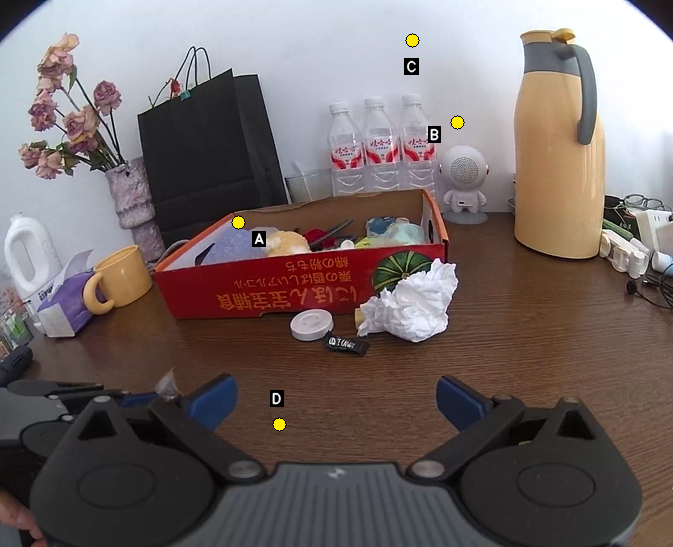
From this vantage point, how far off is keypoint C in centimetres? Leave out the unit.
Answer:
39.6
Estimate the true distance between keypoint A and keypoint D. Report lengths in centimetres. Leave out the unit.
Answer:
40.5
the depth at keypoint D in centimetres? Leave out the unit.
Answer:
20.8
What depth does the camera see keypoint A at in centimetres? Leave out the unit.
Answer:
51.6
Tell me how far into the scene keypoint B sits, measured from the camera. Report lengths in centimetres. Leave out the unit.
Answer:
46.6
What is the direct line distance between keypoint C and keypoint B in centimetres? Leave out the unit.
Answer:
17.7
